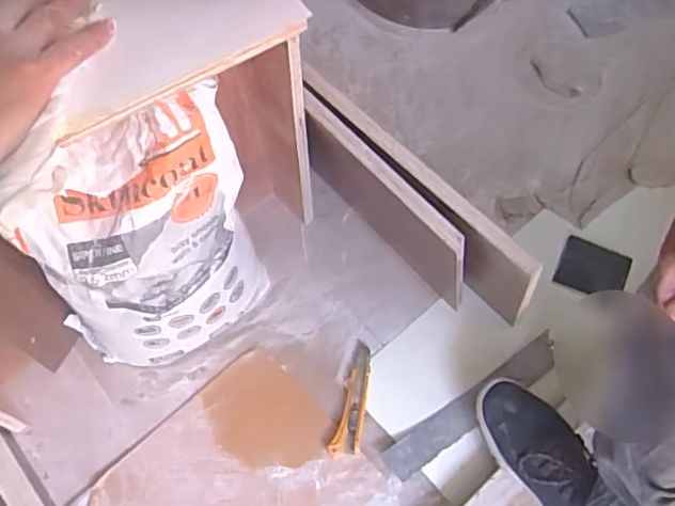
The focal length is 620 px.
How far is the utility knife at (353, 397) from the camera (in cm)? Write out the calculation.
Edges: (368, 346), (337, 454)
True span across the view ≈ 15.6 cm
Span in pixels = √((368 − 337)² + (454 − 346)²) = 112 px
Depth = focal length × true span ÷ span in pixels = 620 × 15.6 ÷ 112 = 86.4 cm
